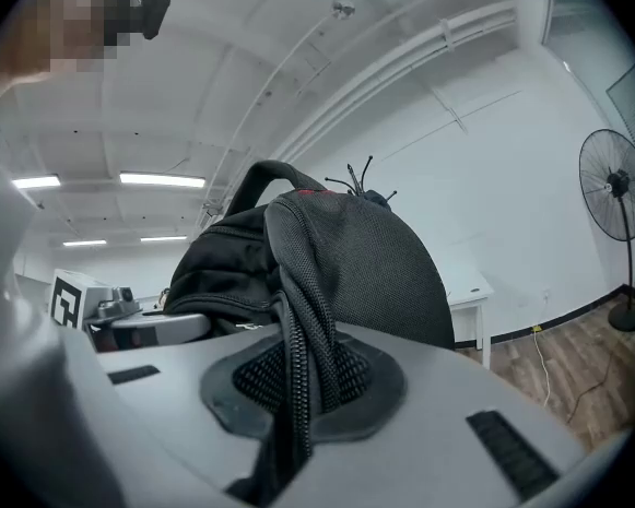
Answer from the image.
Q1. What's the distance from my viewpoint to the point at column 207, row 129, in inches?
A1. 71.0 in

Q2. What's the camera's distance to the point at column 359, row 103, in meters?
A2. 1.297 m

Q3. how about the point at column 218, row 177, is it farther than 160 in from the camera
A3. no

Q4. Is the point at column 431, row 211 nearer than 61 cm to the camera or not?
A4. no

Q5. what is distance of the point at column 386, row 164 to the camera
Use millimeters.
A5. 1577 mm

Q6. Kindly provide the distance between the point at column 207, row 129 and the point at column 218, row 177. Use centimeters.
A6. 117.6 cm

